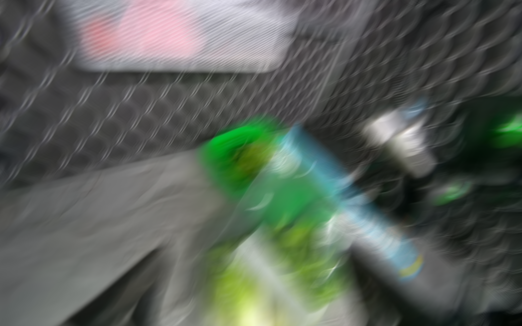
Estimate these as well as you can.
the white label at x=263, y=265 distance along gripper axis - 0.09m
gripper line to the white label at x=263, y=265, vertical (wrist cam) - Down 0.15m
